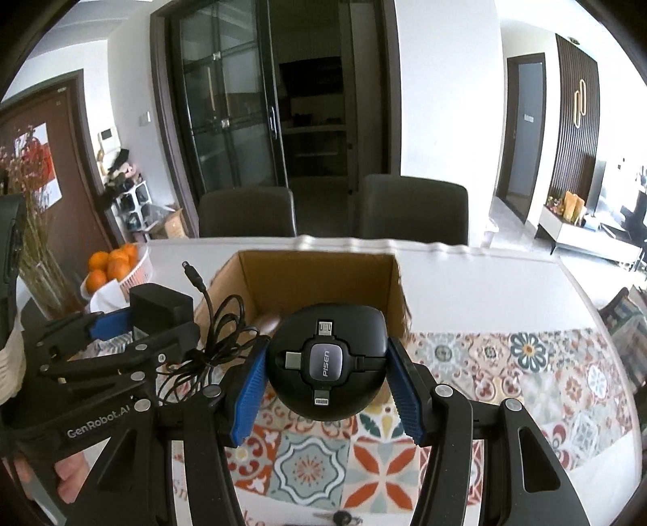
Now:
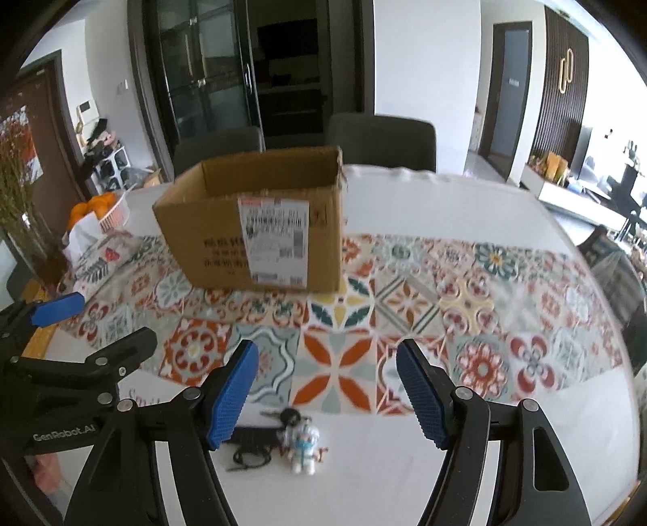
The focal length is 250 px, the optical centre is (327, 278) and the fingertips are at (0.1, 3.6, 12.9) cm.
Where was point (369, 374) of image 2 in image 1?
[413, 480]
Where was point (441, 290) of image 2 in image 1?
[479, 392]
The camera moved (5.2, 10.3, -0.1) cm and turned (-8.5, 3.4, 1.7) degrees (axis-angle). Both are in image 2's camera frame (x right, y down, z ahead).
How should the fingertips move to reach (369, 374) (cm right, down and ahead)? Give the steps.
In image 1: (413, 480)
Lens distortion: too large to triangulate
Estimated depth ≈ 26.3 cm
Right of the camera ≈ 4.7 cm
Down from the camera ≈ 10.8 cm
Offset = (right, down, depth) − fingertips = (4.7, 10.8, 26.3) − (0.1, 3.6, 12.9) = (4.6, 7.2, 13.4) cm
Between the fingers? no
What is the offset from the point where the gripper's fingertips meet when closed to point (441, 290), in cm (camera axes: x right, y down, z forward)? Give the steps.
In image 1: (479, 392)
Lens distortion: too large to triangulate
Estimated depth ≈ 33.6 cm
Right of the camera ≈ 16.7 cm
Down from the camera ≈ 1.7 cm
Offset = (right, down, depth) − fingertips = (16.7, 1.7, 33.6) − (0.1, 3.6, 12.9) = (16.6, -1.9, 20.7) cm
Between the fingers? no
